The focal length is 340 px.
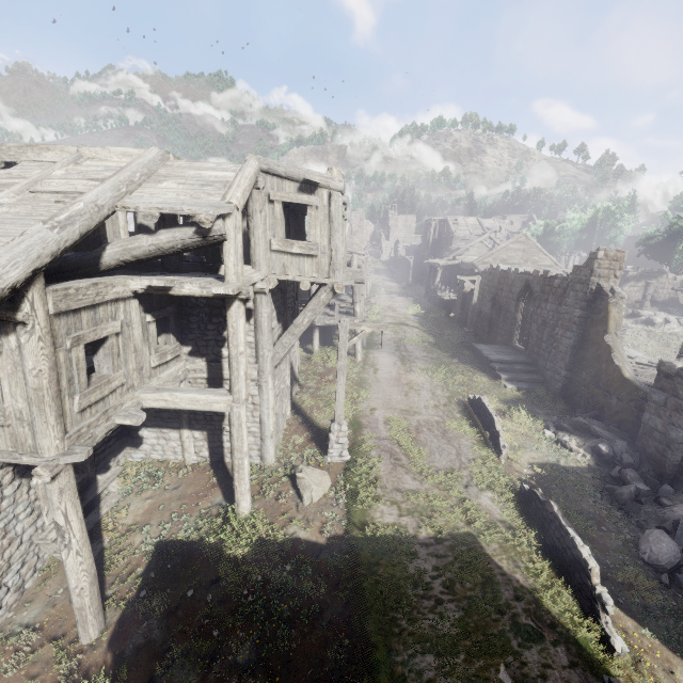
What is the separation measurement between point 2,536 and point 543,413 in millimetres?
17941

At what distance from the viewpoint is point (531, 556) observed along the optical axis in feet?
27.8

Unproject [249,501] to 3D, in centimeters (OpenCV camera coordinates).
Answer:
(-246, 426, 911)

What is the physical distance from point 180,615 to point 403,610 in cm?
477

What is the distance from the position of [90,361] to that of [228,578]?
7.13m

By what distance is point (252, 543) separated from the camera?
26.7 feet

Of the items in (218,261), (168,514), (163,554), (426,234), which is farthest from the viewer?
(426,234)

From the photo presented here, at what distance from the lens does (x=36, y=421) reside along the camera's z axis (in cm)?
579

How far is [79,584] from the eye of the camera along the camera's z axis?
21.6 ft

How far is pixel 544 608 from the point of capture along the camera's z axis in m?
7.34

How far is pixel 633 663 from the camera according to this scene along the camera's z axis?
6.80 metres

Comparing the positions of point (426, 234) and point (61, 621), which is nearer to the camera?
point (61, 621)

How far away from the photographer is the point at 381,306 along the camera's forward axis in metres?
35.5

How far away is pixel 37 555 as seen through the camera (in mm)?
8180

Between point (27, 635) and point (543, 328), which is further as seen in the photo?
point (543, 328)

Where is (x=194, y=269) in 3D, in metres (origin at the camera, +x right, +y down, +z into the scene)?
(-4.18, -2.05, 9.73)

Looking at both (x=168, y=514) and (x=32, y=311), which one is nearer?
(x=32, y=311)

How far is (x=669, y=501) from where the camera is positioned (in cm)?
971

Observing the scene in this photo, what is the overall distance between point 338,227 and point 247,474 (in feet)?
23.1

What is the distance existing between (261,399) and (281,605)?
523 centimetres

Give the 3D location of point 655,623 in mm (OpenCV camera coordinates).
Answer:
(6845, 6148, 7438)

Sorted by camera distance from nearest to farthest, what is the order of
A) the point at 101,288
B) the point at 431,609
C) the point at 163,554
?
the point at 101,288 → the point at 431,609 → the point at 163,554

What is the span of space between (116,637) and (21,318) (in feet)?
21.8
